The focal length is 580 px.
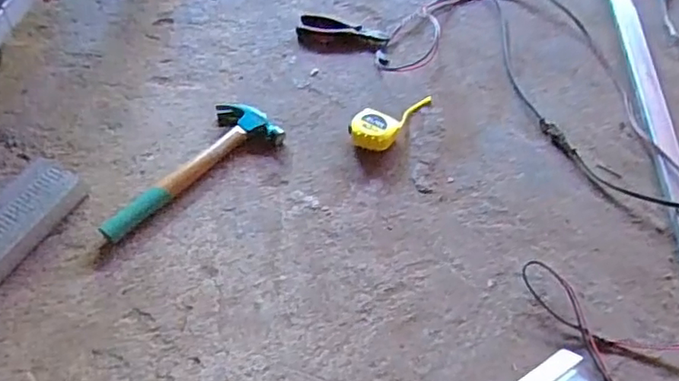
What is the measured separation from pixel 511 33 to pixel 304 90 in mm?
368

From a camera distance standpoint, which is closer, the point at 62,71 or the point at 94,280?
the point at 94,280

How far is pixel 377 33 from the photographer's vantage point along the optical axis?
960 mm

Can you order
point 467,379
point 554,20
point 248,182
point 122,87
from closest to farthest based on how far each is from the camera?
1. point 467,379
2. point 248,182
3. point 122,87
4. point 554,20

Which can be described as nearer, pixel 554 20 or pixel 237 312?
pixel 237 312

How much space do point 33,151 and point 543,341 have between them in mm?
721

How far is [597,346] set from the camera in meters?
0.680

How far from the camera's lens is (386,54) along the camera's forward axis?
93.9 centimetres

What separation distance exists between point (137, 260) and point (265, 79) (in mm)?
343

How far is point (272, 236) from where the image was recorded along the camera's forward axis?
2.481ft

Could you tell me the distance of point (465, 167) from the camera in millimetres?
821

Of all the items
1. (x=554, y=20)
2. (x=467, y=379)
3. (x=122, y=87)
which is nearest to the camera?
(x=467, y=379)

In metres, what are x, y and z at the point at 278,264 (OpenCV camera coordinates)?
(-0.076, 0.092, 0.734)

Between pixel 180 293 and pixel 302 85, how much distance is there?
37.3cm

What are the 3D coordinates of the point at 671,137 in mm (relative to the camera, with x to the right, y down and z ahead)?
(487, -78, 838)

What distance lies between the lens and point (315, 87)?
902 mm

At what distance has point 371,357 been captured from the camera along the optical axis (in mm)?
675

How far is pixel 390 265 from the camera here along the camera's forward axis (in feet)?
2.430

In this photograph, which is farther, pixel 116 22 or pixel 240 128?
pixel 116 22

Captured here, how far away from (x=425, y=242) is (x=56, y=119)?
557 millimetres

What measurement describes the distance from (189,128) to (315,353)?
37.7 cm

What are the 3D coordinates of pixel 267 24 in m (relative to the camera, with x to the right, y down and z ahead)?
(-0.121, -0.280, 0.976)

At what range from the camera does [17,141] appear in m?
0.832
